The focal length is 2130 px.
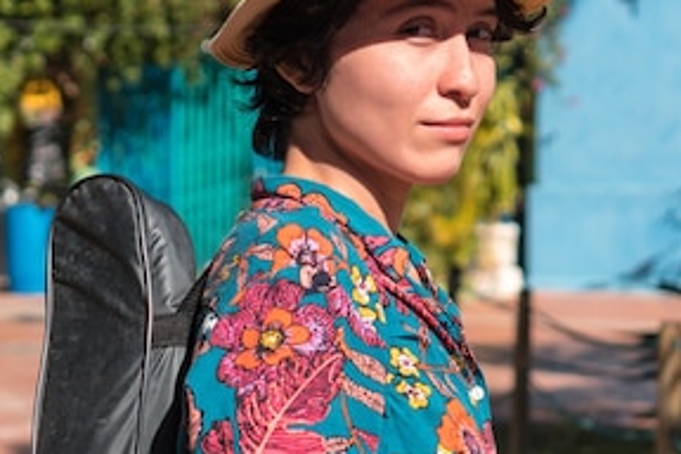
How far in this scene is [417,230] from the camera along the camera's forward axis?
61.6 ft

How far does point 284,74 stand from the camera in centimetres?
229

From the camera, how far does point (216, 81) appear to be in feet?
67.0

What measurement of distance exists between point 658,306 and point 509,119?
7.59 feet

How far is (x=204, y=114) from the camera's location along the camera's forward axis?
20614 mm

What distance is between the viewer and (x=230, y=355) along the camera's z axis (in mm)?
1980

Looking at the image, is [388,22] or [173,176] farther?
[173,176]

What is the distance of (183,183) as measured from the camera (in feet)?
68.0

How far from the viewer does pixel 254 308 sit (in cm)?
200

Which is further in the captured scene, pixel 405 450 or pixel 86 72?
pixel 86 72

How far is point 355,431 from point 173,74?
61.8 feet

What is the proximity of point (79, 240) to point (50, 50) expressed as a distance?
1729 cm

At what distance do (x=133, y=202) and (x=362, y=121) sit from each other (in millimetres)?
262

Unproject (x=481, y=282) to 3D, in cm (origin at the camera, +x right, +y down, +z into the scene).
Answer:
(132, 52, 1999)

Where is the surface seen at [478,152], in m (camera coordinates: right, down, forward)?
(1.26, -0.68, 19.47)

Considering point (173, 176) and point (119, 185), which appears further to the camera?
point (173, 176)

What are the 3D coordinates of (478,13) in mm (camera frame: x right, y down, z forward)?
(149, -230, 2286)

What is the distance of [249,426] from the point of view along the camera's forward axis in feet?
6.35

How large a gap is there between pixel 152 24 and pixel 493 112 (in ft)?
10.7

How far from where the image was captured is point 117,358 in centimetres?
217

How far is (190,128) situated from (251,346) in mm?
18787
